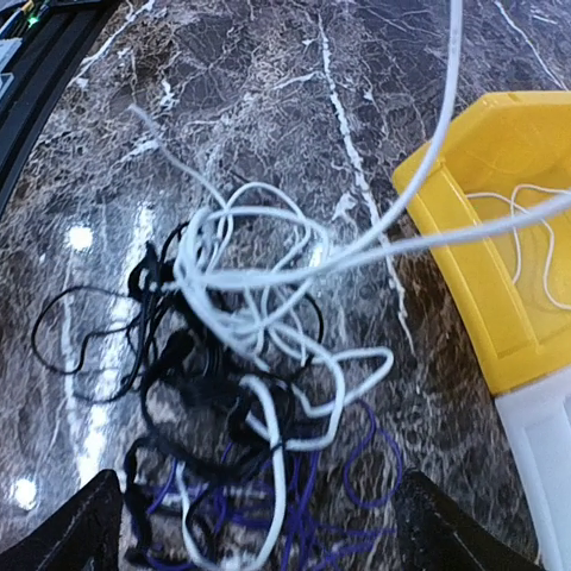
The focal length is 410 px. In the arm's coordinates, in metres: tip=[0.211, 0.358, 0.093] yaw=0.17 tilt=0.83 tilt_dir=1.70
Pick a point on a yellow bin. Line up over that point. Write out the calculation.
Yellow bin: at (537, 137)
Going straight down, the gripper lands at: (252, 471)
Error right in the picture ≈ 0.158 m
Error up in the picture ≈ 0.157 m
Picture right, in the arm's axes = (cos(yaw), sin(yaw)) = (cos(0.17), sin(0.17)) = (0.986, 0.169)
Picture up, in the arm's axes = (-sin(yaw), cos(yaw)) = (-0.169, 0.986)
Move = error right × picture right + error up × picture up = 0.158 × (0.986, 0.169) + 0.157 × (-0.169, 0.986) = (0.129, 0.182) m
Goal = tip + move = (0.211, 0.358) + (0.129, 0.182) = (0.340, 0.540) m
Distance to move = √(0.129² + 0.182²) = 0.223 m
Lined up to begin with (within 0.02 m)? 0.223 ≥ 0.02, so no
